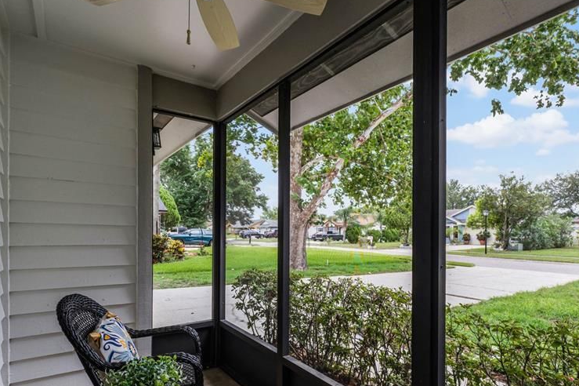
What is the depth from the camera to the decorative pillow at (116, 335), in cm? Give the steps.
Opposite edges: (104, 315), (138, 358)
True size parallel to the image plane ≈ 32.4 cm
Size in pixels = sqrt((138 - 104)^2 + (358 - 315)^2) = 55 px
Focal length ≈ 360 px
Distance = focal length * true size / size in pixels = 360 * 32.4 / 55 = 212.1 cm
